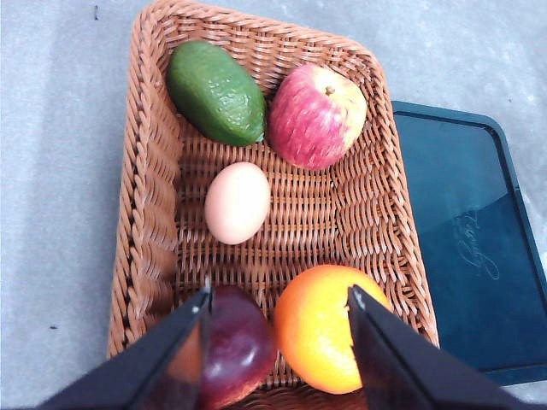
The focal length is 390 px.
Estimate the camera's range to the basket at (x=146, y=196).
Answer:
about 22.8 cm
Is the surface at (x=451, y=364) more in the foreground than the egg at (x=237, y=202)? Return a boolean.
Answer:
true
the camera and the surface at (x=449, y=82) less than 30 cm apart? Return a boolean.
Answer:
false
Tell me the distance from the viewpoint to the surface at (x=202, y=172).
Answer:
about 30.0 cm
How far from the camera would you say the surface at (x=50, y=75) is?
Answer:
about 29.7 cm
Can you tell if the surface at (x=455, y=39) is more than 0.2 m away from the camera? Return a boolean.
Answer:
true
